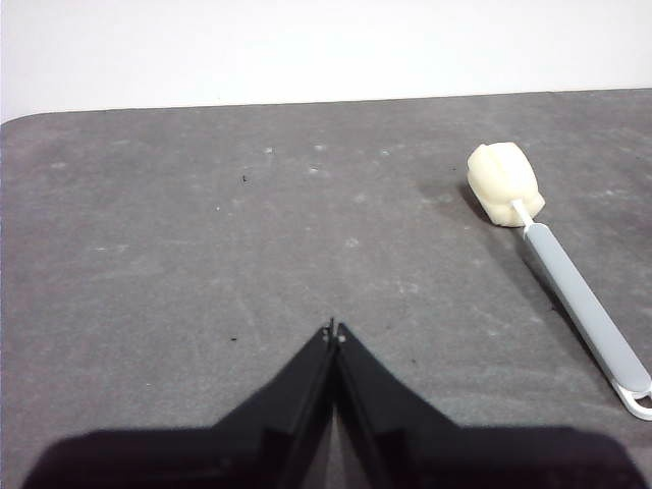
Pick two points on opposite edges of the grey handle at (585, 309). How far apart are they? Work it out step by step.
True span ≈ 2.0 cm
Endpoints: (573, 319), (598, 301)
Span in the image = √((598 − 573)² + (319 − 301)²) = 31 px
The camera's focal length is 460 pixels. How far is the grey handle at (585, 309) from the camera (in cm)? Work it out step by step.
Distance from the camera = focal length × true span / span in the image = 460 × 2.0 / 31 = 29.7 cm
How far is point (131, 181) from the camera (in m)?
0.502
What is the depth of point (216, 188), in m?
0.488
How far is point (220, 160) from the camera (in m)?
0.553
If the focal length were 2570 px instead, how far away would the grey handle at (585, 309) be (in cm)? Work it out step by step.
Distance from the camera = focal length × true span / span in the image = 2570 × 2.0 / 31 = 165.8 cm
